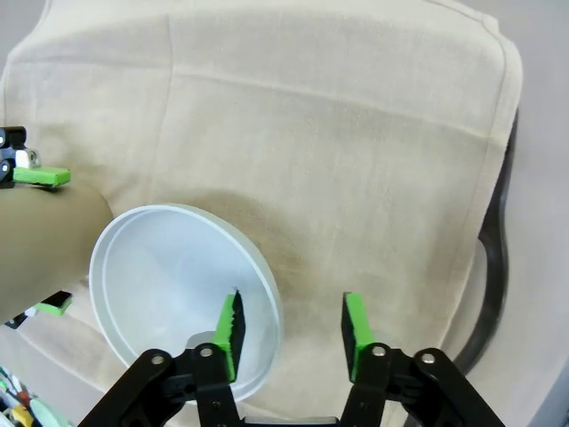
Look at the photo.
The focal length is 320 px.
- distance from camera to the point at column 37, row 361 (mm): 289
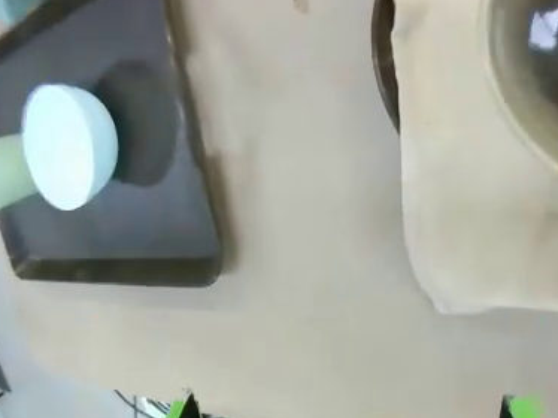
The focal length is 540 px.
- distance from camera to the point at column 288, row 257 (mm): 413
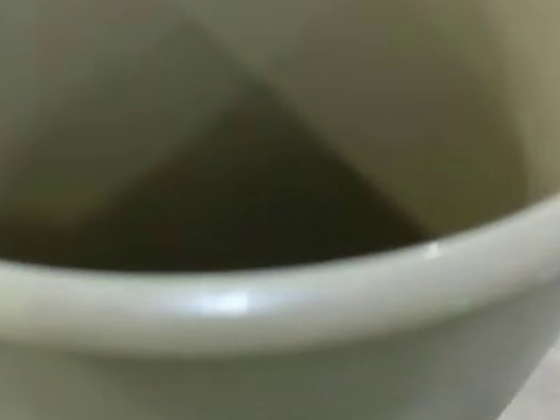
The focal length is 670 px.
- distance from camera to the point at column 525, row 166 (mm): 95
